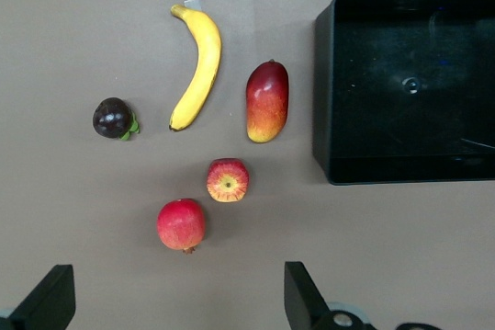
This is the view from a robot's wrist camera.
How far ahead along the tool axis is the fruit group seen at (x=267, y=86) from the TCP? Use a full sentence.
The approach-axis offset between the TCP and the fruit group seen at (x=267, y=86) is 35.3 centimetres.
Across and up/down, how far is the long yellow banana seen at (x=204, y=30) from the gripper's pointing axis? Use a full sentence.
Move the gripper 1.0 centimetres to the right and 18.5 centimetres up.
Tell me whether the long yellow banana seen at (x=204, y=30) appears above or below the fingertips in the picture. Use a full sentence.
The long yellow banana seen at (x=204, y=30) appears above the fingertips in the picture.
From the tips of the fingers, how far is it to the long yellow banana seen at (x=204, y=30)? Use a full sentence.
The long yellow banana seen at (x=204, y=30) sits 41.9 centimetres from the gripper's fingertips.
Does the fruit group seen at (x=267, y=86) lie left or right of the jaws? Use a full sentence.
For alignment with the fruit group seen at (x=267, y=86), the direction of travel is right.
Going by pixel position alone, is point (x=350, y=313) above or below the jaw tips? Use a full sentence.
In the picture, point (x=350, y=313) is below the jaw tips.
